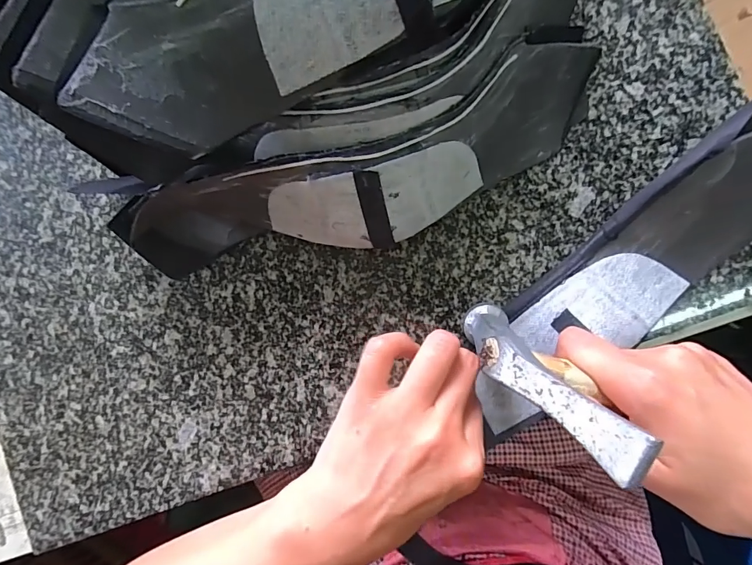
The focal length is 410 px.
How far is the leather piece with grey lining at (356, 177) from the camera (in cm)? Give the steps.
Edges: (130, 246), (598, 56)
True span ≈ 32.6 cm
Apparent span = √((598 - 130)² + (246 - 56)²) = 505 px
Distance = focal length · true span / apparent span = 410 · 32.6 / 505 = 26.5 cm
